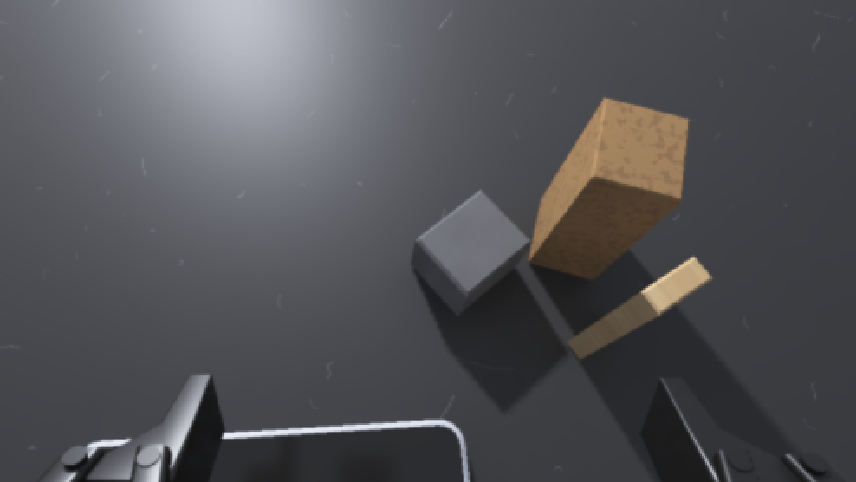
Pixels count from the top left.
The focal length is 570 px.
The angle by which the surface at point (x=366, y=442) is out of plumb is 90°.
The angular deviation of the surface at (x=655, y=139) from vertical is 90°.
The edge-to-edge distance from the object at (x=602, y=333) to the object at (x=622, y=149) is 17 millimeters.
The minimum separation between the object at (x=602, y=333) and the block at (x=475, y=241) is 38 millimeters.
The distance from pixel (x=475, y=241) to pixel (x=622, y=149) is 65 millimeters.
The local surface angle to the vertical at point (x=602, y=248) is 0°.
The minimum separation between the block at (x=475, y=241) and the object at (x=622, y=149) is 6 millimeters.
